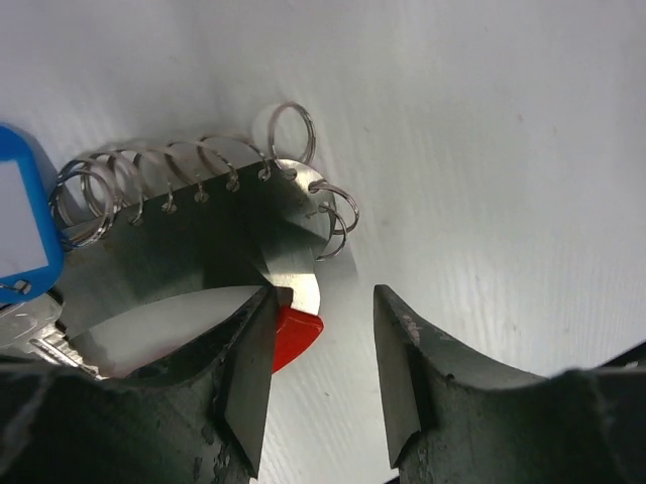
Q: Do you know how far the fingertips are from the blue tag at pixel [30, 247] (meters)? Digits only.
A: 0.092
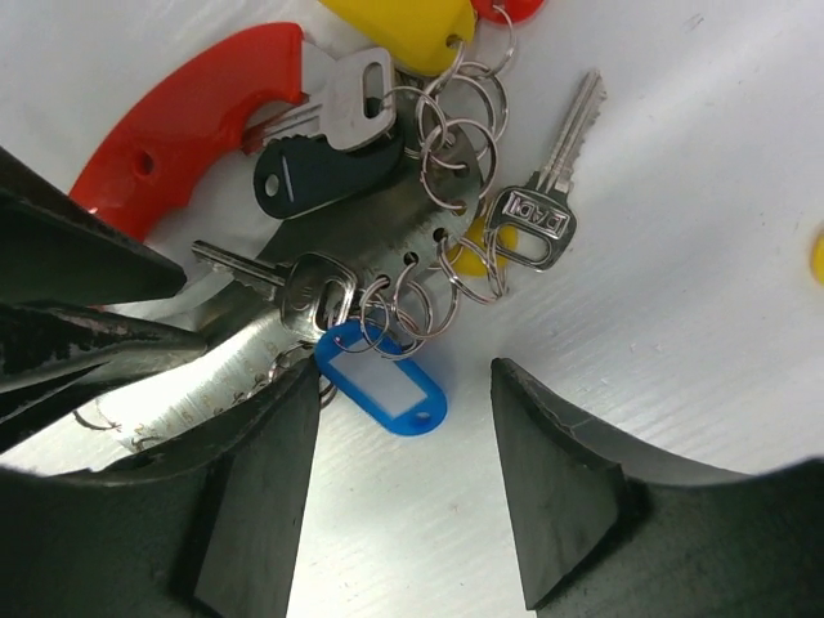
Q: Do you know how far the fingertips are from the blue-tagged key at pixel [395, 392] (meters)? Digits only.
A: 0.008
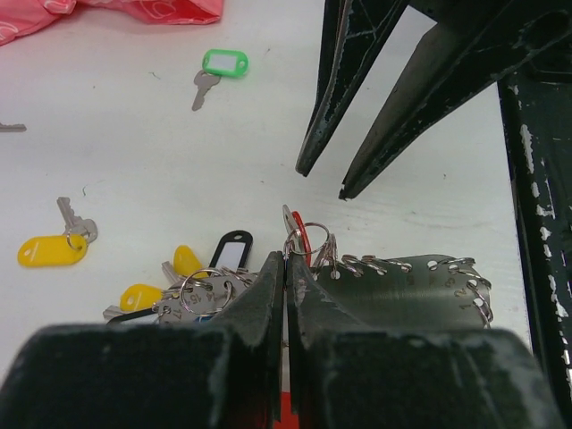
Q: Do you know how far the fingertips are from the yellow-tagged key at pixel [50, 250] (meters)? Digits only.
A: 0.180
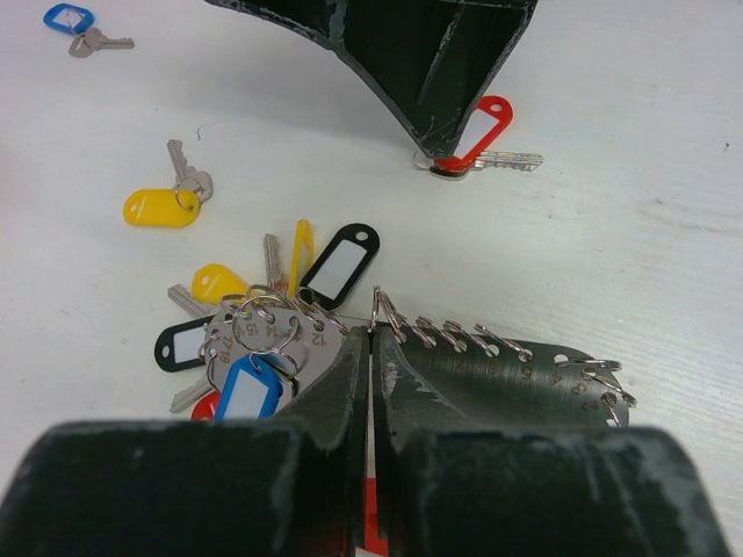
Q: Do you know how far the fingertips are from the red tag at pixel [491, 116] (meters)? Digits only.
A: 0.137
